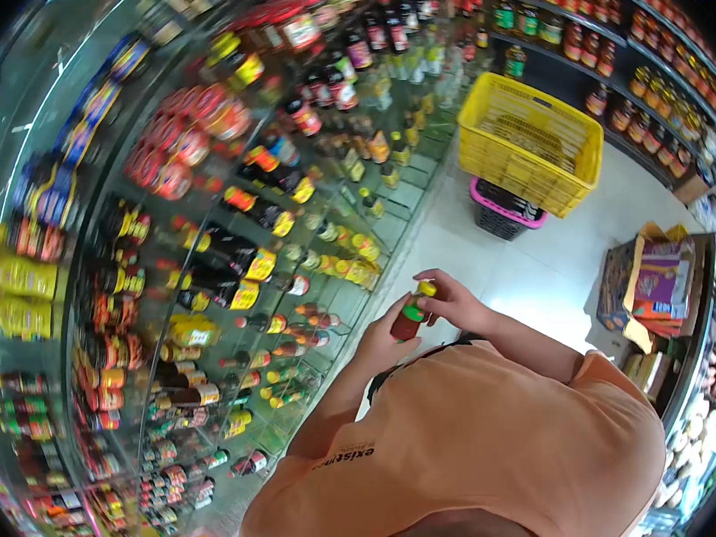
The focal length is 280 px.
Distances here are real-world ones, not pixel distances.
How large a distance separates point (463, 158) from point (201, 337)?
3.760 ft

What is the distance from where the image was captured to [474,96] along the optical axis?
844 millimetres

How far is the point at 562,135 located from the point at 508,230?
2.005ft

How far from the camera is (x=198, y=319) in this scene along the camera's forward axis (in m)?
0.690

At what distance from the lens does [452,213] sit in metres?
1.655

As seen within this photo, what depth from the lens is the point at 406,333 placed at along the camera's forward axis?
477 millimetres

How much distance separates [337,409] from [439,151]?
1.444m

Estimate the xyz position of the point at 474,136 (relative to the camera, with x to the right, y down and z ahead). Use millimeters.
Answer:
(423, -478, 854)

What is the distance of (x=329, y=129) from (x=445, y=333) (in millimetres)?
1247

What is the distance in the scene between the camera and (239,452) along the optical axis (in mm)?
1588

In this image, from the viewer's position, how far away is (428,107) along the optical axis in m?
1.253

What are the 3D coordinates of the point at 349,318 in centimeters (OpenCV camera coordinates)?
(-4.2, 24.5, 133.2)

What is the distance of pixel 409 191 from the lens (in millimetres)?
1602

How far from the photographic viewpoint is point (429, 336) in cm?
159.5

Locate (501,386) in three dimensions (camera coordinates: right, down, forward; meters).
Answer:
(0.165, 0.133, 0.261)

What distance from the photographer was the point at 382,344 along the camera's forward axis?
1.558 ft
